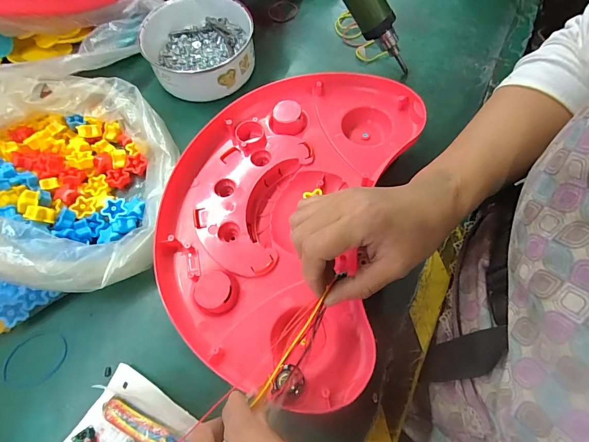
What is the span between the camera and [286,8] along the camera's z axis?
0.53 metres

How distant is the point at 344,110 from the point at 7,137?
38.1cm

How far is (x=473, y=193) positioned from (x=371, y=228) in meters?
0.10

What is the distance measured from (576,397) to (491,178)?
16.1 cm

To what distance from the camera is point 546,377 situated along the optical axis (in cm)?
18.6

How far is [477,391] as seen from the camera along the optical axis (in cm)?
27.9

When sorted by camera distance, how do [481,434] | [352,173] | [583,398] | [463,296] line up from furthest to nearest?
[352,173], [463,296], [481,434], [583,398]

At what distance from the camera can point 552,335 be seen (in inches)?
7.34

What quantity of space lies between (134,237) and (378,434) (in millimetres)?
287

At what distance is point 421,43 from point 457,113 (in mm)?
130

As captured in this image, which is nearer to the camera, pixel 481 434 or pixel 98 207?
pixel 481 434

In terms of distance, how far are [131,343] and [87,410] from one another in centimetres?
6.2

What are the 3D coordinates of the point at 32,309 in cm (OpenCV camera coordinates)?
(-24.8, 8.4, 33.0)

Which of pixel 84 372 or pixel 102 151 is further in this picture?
pixel 102 151

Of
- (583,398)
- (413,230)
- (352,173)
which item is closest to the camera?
(583,398)

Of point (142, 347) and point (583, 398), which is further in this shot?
point (142, 347)

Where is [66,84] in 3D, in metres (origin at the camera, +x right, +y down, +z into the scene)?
(-0.259, -0.155, 0.396)

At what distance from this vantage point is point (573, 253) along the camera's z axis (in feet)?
0.60

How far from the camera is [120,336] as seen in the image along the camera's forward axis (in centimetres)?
33.8

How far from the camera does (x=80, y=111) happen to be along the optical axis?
1.308ft

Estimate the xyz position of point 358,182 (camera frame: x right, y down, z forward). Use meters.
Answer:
(0.066, -0.040, 0.365)

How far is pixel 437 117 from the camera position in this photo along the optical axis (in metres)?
0.43

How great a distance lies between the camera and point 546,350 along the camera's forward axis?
0.19 m
